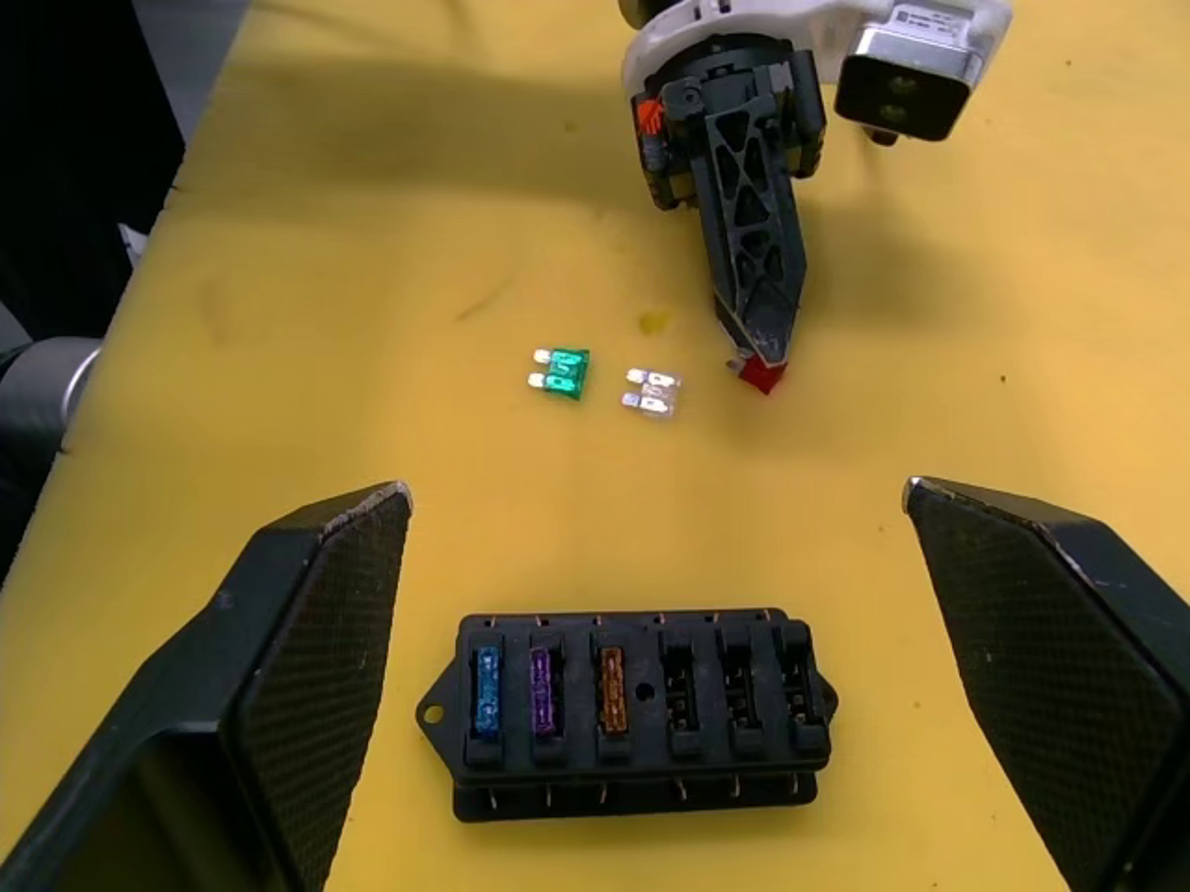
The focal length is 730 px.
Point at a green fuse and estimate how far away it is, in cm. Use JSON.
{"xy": [564, 380], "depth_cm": 24.1}
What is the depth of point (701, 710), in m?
0.17
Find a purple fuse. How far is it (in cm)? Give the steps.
Position in the image: (540, 658)
Edge pixels: (539, 647), (544, 736)
Size in the image = sqrt((544 - 539)^2 + (736 - 647)^2) = 89 px
Actual size: about 2.0 cm
Depth = focal length * actual size / size in the image = 730 * 2.0 / 89 = 16.4 cm
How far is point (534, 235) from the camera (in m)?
0.27
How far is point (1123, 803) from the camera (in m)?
0.06
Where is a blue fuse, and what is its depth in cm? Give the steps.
Position in the image: (489, 655)
Edge pixels: (487, 647), (487, 736)
Size in the image = 736 - 647 = 89 px
Actual size: about 2.0 cm
Depth = focal length * actual size / size in the image = 730 * 2.0 / 89 = 16.4 cm
